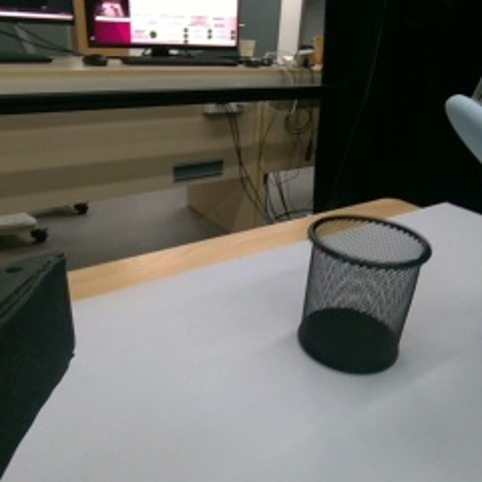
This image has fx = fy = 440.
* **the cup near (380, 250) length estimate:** 0.123m
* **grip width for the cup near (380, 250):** 0.075m
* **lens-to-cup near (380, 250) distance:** 0.354m
